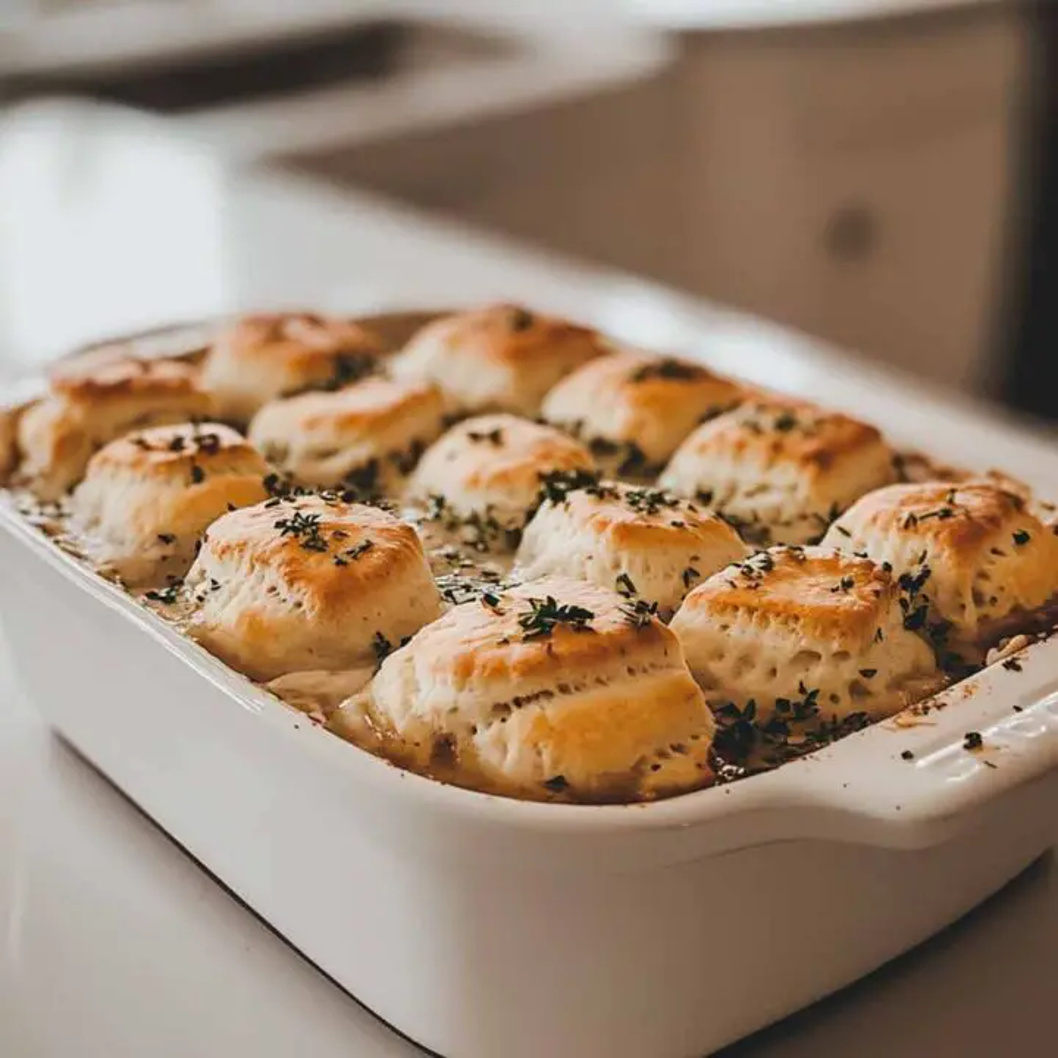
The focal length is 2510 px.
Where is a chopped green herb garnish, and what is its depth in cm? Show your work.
Pixel: (553, 617)
Edge pixels: (519, 619), (594, 614)
Size in pixels = sqrt((594 - 519)**2 + (619 - 614)**2) = 75 px
True size ~ 1.4 cm
Distance = focal length * true size / size in pixels = 2510 * 1.4 / 75 = 46.9 cm
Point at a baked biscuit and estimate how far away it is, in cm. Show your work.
Pixel: (541, 698)
Edge pixels: (344, 704), (709, 710)
Size in pixels = sqrt((709 - 344)**2 + (710 - 704)**2) = 365 px
True size ~ 6.6 cm
Distance = focal length * true size / size in pixels = 2510 * 6.6 / 365 = 45.4 cm
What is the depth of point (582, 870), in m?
0.427
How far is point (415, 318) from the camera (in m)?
0.698
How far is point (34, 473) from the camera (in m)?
0.585
